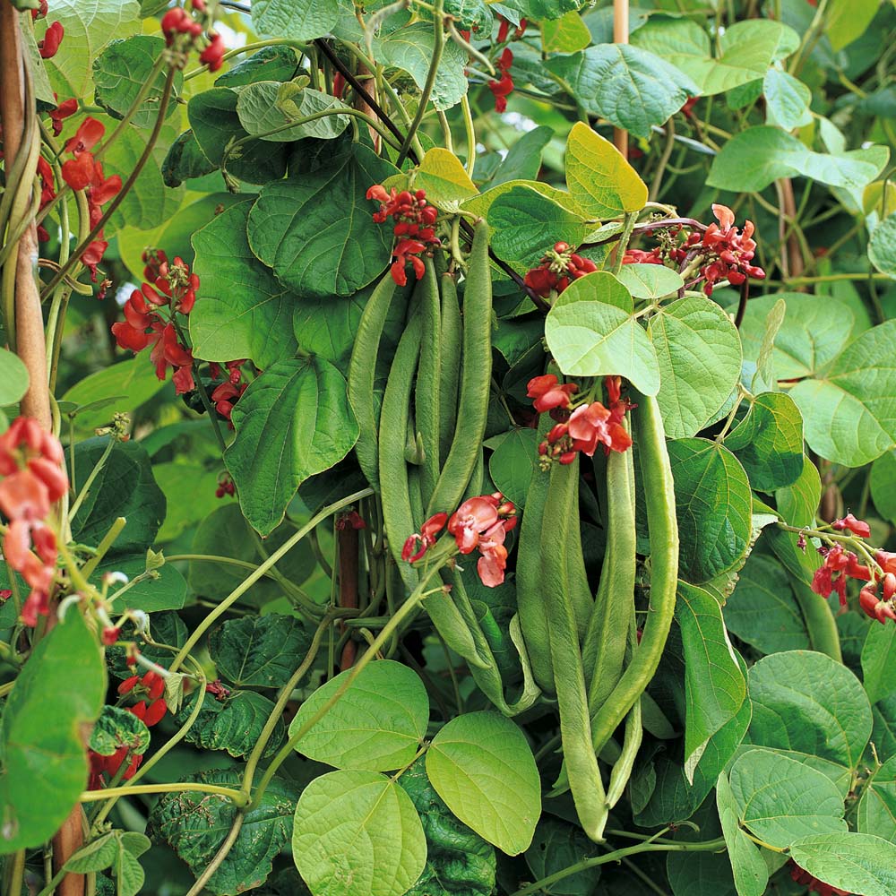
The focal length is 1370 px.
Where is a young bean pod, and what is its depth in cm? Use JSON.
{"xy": [469, 377], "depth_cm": 88.5}
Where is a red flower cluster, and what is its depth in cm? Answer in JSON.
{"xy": [90, 181], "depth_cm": 87.7}
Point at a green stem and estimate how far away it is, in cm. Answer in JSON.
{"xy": [261, 572], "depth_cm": 88.5}
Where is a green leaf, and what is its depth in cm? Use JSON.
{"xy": [706, 671], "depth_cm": 86.3}
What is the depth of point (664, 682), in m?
0.918
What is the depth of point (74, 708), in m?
0.678
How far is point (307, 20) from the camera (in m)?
0.860
